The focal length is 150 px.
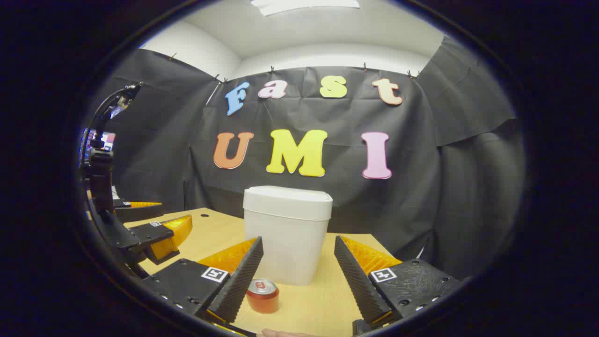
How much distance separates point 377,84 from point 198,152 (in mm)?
1438

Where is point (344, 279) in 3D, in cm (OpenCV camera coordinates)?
(13.5, 36.9, 34.3)

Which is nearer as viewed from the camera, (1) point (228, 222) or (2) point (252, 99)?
(1) point (228, 222)

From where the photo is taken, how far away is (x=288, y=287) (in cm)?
28.4

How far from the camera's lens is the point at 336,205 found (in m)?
0.79

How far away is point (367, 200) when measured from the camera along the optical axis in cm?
74.7

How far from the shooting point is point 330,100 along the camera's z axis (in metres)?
0.85

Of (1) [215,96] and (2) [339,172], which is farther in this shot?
(1) [215,96]

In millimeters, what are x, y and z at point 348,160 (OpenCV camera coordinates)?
(261, -91, 790)

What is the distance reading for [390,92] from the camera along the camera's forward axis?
0.73 metres

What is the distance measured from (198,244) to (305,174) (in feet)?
2.22

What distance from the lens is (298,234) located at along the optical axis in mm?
288

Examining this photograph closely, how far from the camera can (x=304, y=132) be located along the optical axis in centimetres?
86.1

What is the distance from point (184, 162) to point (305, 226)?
3.745 feet

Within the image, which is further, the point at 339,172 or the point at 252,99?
the point at 252,99

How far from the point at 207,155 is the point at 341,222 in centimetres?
105.2

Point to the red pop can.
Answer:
[262, 295]

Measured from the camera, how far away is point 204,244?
1.452 feet
